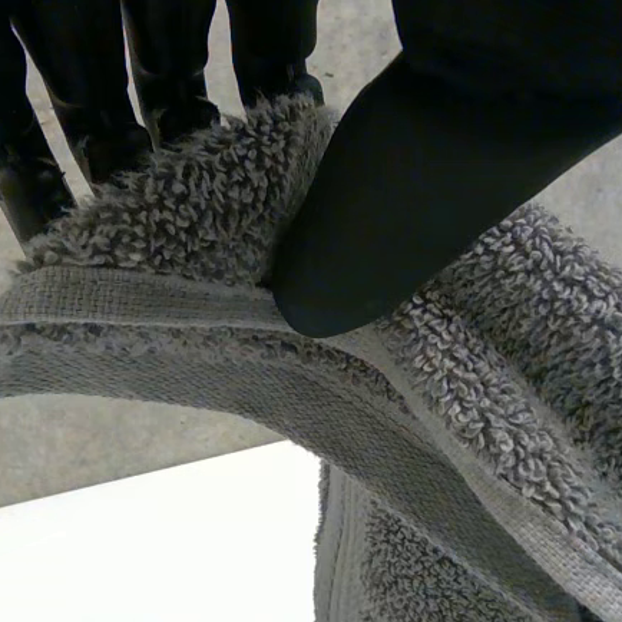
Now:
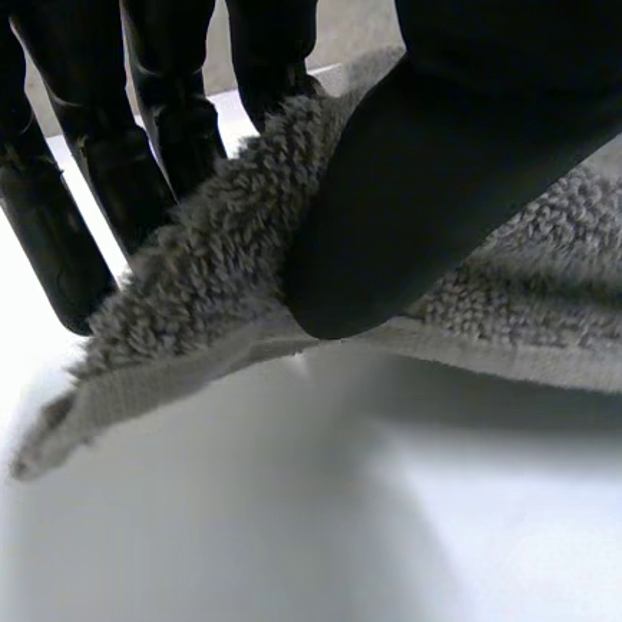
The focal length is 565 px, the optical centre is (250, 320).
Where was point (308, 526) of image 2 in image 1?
out of view
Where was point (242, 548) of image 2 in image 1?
out of view
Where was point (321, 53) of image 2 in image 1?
[209, 444]
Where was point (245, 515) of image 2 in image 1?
out of view
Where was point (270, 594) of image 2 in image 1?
out of view
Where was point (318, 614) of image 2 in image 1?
out of view
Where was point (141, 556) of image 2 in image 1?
out of view
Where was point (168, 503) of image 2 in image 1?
out of view
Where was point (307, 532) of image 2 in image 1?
out of view
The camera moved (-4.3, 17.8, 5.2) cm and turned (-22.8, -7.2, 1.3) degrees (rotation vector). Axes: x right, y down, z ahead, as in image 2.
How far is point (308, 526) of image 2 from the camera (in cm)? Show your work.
In image 1: out of view, so can't triangulate
Depth ≈ 17.0 cm
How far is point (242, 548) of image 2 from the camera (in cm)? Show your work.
In image 1: out of view, so can't triangulate
Depth ≈ 16.8 cm
